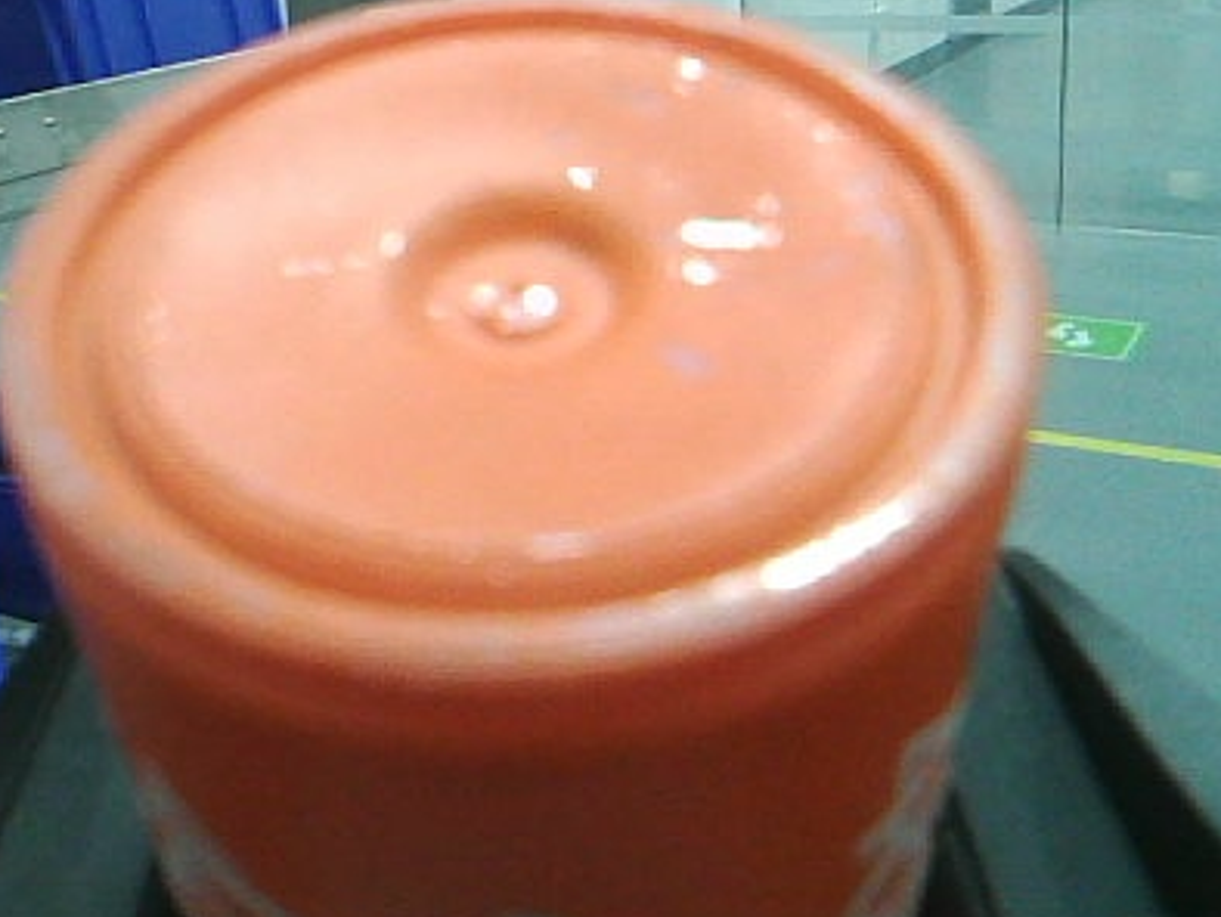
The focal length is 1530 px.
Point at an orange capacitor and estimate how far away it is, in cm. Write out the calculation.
Pixel: (515, 398)
Edges: (35, 515), (1002, 515)
Size in pixels = 1002 - 35 = 967 px
Actual size: about 4.4 cm
Distance = focal length * actual size / size in pixels = 1530 * 4.4 / 967 = 7.0 cm
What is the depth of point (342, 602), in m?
0.064
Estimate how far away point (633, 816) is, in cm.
6.7
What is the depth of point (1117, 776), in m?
0.082
